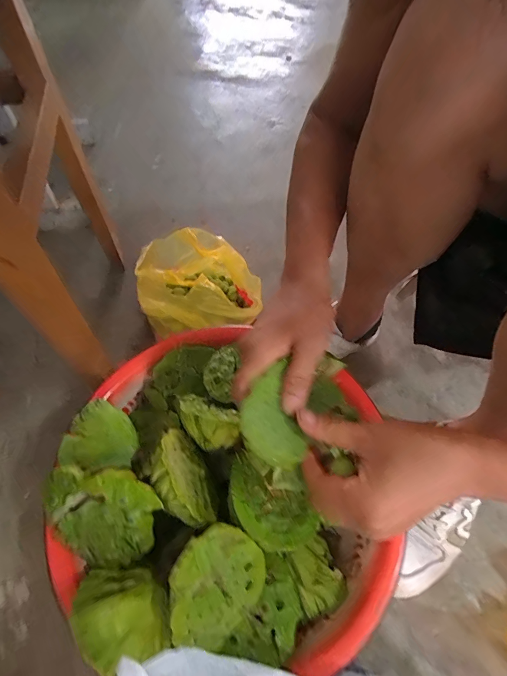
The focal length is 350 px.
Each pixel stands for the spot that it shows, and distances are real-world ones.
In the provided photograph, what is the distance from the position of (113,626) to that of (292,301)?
28.0 cm

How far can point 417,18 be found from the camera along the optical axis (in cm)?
18.3

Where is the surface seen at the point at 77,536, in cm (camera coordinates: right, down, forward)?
(-15.6, 17.6, 30.7)

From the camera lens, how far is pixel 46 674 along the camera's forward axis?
13.59 inches

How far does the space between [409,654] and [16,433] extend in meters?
0.540

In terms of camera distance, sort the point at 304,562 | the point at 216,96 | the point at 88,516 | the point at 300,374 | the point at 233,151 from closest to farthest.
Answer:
the point at 300,374 → the point at 88,516 → the point at 304,562 → the point at 233,151 → the point at 216,96

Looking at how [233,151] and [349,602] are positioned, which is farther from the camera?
[233,151]

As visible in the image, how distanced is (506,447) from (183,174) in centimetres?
76.7

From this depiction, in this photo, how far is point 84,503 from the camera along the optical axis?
0.306m

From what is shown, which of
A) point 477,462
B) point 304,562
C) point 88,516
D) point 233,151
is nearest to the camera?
point 477,462

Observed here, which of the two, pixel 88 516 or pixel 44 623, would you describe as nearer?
pixel 88 516

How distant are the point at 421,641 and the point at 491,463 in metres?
0.300

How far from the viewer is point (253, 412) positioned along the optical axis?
26.3 centimetres

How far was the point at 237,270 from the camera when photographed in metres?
0.549

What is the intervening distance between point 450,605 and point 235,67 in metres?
1.337

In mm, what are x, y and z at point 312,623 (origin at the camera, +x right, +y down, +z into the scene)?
(56, 269, 326)

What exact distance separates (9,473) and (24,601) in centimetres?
14.9

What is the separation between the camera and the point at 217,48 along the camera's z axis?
1.105 meters

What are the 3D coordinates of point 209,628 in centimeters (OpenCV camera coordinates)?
(-3.5, 23.0, 27.4)

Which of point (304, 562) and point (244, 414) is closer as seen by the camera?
point (244, 414)

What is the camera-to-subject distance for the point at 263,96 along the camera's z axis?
986 mm

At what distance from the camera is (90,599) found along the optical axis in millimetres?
275

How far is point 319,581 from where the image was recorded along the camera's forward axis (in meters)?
0.330
